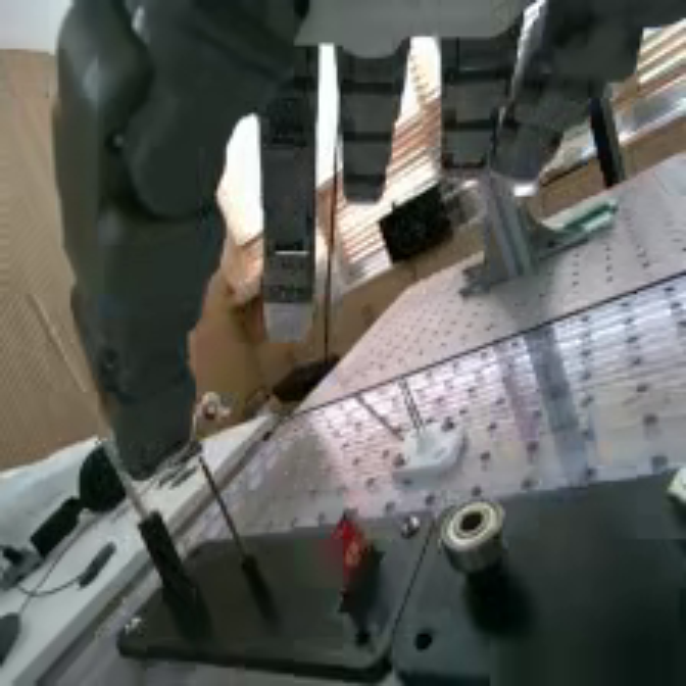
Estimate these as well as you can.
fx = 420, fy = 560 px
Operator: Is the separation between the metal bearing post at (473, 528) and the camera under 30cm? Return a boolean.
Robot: True
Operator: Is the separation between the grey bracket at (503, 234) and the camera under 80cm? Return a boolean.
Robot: True
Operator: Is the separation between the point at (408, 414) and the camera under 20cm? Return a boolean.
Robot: False
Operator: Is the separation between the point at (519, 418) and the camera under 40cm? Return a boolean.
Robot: True
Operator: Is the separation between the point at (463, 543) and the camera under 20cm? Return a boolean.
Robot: True
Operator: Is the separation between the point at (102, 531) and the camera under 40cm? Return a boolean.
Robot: False
